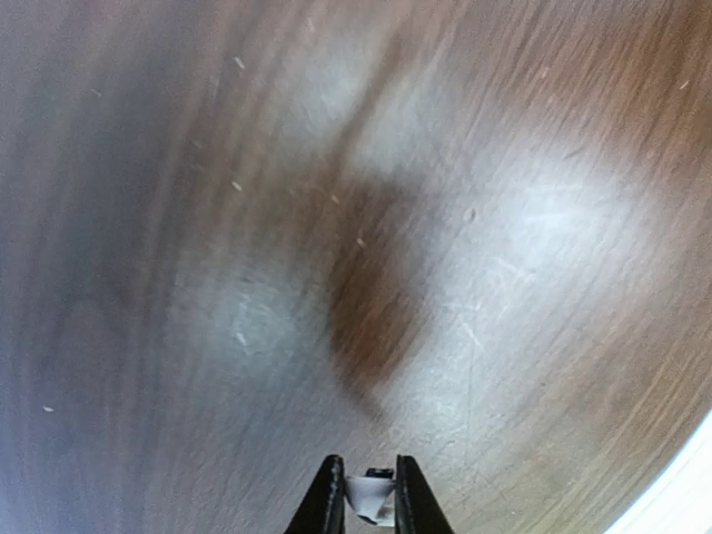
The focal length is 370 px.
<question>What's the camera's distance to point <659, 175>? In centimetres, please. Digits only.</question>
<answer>9.5</answer>
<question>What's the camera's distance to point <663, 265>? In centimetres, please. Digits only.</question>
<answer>10.4</answer>
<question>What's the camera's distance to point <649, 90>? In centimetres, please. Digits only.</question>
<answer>8.8</answer>
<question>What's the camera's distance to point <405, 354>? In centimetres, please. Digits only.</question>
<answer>11.3</answer>
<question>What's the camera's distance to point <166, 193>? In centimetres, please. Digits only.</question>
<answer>9.9</answer>
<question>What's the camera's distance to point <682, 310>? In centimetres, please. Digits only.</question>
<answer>10.9</answer>
